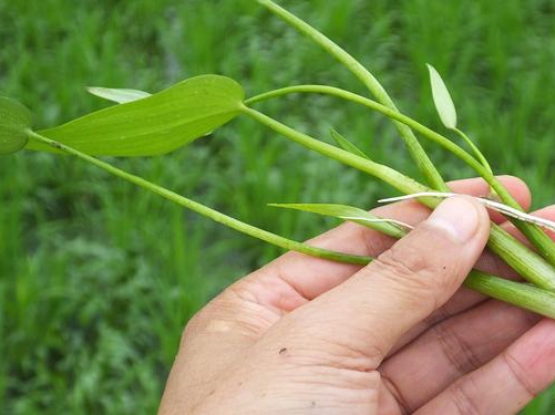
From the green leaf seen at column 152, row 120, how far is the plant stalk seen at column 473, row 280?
About 10.8 cm.

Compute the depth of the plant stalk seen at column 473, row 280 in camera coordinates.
About 41.1 cm.

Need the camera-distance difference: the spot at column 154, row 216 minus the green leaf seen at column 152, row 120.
About 17.1 cm.

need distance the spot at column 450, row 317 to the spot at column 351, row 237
About 4.1 cm.

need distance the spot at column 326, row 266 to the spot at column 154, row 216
About 15.6 cm.

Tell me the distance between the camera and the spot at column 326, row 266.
About 42.6 cm.

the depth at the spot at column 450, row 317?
About 43.6 cm.

